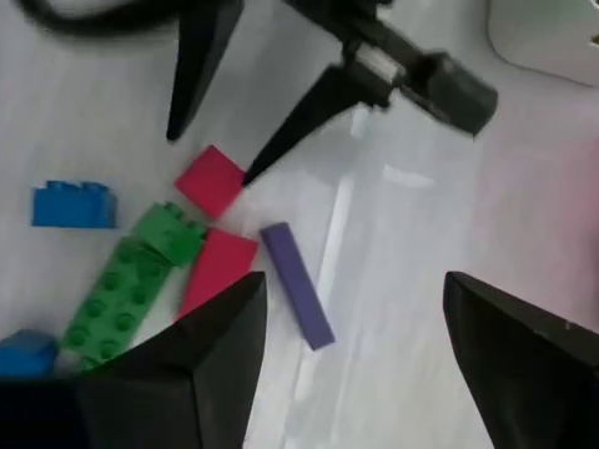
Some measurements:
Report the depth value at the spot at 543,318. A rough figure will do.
3 inches.

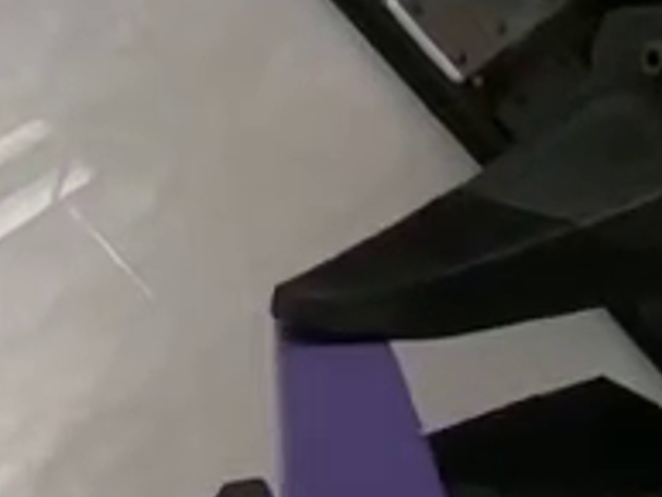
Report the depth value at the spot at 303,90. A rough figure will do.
18 inches.

